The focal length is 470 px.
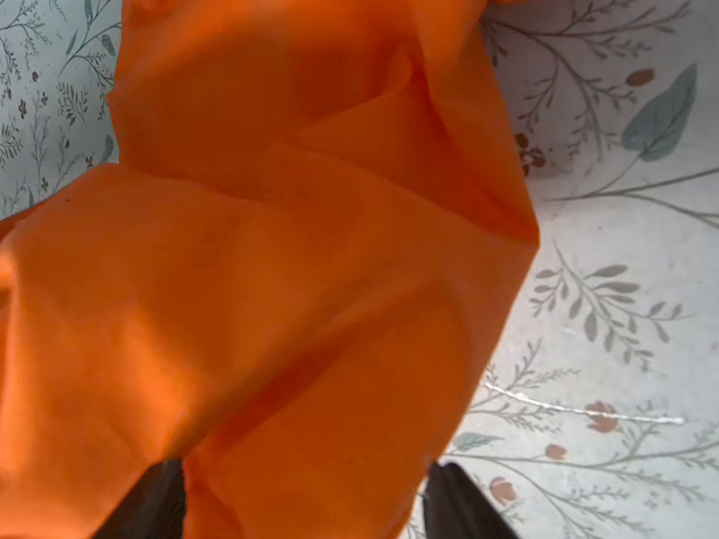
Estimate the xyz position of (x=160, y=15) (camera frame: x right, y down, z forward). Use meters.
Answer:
(-0.119, -0.141, 0.255)

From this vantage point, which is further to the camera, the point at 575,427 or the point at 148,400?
the point at 575,427

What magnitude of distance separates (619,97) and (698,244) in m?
0.059

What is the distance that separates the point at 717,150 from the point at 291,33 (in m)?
0.164

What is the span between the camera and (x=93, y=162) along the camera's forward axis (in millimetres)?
370

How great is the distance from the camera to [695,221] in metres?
0.189

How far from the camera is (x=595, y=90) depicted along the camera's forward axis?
19.4 centimetres

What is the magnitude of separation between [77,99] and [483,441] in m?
0.392

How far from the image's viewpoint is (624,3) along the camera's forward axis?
18.4 cm

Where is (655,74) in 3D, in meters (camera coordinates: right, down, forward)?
(0.111, -0.070, 0.185)

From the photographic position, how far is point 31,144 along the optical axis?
0.421m

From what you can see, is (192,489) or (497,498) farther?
(497,498)

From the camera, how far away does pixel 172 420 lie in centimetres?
10.0

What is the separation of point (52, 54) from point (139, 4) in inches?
7.59

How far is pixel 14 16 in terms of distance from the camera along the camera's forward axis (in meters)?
0.409

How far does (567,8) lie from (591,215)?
0.080 m

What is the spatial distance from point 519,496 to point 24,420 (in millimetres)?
214

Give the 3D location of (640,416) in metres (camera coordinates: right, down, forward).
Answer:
(0.111, 0.054, 0.209)

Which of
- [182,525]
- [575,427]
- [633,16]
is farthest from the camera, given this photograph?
[575,427]

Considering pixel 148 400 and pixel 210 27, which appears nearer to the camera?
pixel 148 400

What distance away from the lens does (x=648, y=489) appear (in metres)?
0.212

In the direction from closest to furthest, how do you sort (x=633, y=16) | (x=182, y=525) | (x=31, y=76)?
1. (x=182, y=525)
2. (x=633, y=16)
3. (x=31, y=76)

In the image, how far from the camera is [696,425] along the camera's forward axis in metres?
0.200
